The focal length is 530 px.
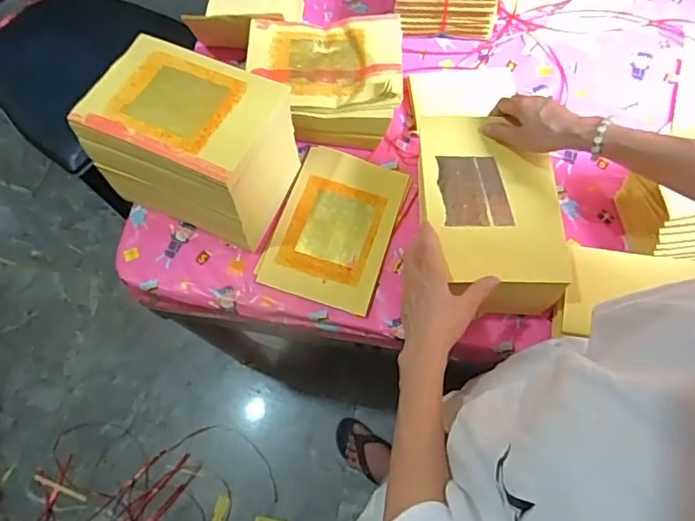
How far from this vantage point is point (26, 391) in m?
1.414

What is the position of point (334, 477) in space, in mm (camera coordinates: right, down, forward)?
(-36, 538, 1364)

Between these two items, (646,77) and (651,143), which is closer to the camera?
(651,143)

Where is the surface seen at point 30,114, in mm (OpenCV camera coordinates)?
(-706, -327, 1153)

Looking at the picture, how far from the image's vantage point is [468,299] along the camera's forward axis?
573mm

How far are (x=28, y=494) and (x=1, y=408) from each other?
229 millimetres

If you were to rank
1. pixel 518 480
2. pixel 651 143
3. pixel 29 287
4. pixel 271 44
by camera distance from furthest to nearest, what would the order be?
1. pixel 29 287
2. pixel 271 44
3. pixel 651 143
4. pixel 518 480

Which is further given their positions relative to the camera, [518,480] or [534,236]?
[534,236]

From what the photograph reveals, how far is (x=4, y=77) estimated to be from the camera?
1.185 metres

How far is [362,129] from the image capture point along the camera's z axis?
0.772m

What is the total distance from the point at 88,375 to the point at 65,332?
0.146 meters

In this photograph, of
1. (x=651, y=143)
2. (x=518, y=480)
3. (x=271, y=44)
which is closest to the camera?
(x=518, y=480)

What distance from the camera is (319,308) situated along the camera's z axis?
0.731m

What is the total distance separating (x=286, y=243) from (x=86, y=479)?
99.9 cm

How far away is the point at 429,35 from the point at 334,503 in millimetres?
1088

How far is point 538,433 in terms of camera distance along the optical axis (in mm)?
296

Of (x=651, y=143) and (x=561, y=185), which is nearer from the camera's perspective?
(x=651, y=143)

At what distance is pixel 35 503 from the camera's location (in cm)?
136.0

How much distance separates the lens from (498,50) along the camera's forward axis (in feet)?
2.873

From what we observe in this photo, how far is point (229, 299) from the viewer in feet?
2.440

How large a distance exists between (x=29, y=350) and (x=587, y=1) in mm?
1552

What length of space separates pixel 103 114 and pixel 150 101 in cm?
5.9

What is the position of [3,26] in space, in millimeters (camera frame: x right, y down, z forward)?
(-890, -607, 1326)
